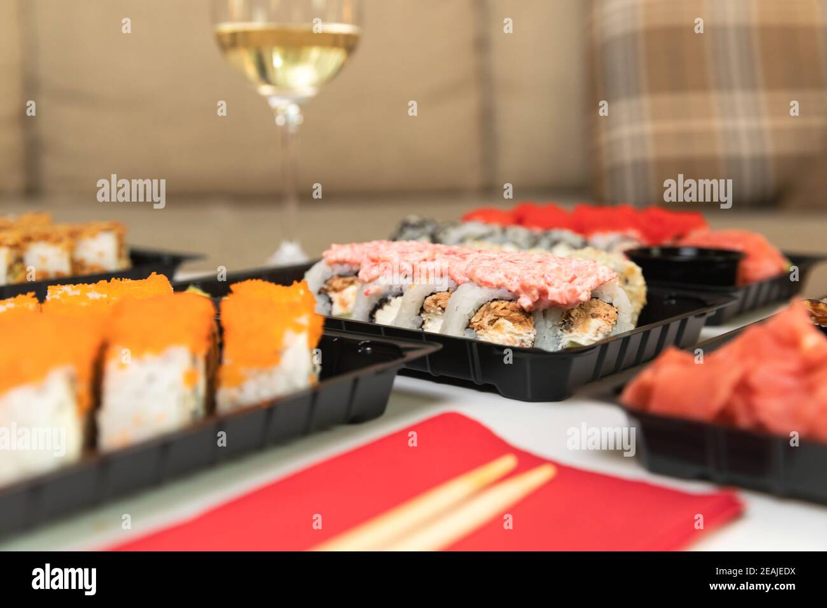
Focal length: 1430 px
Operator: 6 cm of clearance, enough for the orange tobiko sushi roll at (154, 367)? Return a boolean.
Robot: True
